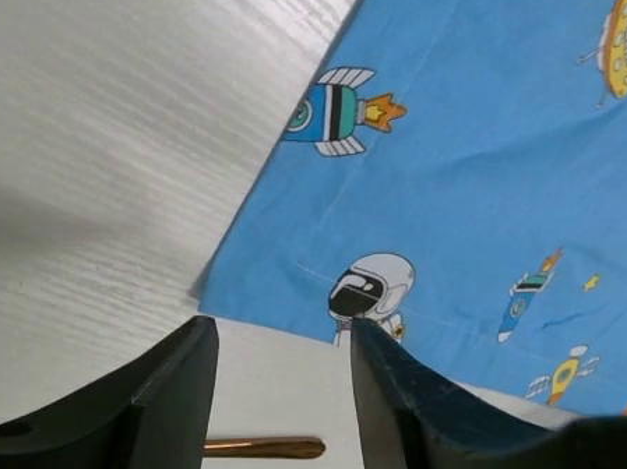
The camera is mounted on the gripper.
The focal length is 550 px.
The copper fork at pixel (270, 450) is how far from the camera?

Approximately 22.9 cm.

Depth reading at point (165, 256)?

16.6 cm from the camera.

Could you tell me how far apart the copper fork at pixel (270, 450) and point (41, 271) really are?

Looks like 12.9 cm.

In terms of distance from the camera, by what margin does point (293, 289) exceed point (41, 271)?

Point (293, 289) is farther by 4.8 cm.

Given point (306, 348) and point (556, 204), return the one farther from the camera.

Point (556, 204) is more distant.

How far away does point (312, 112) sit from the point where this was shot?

Estimated at 17.0 cm.

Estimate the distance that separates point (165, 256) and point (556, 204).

The distance is about 17.8 cm.

